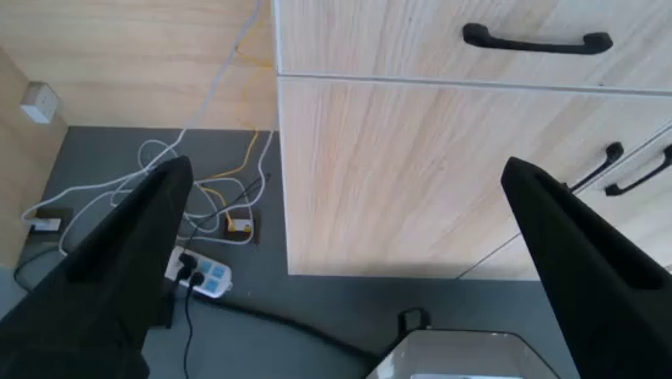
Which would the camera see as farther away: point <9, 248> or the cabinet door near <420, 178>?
point <9, 248>
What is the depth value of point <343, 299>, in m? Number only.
1.129
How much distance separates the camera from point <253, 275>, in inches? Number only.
44.6
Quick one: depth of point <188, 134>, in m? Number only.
1.282
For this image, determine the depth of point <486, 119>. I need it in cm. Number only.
50.9
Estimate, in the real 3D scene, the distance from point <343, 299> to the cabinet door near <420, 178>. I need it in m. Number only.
0.597
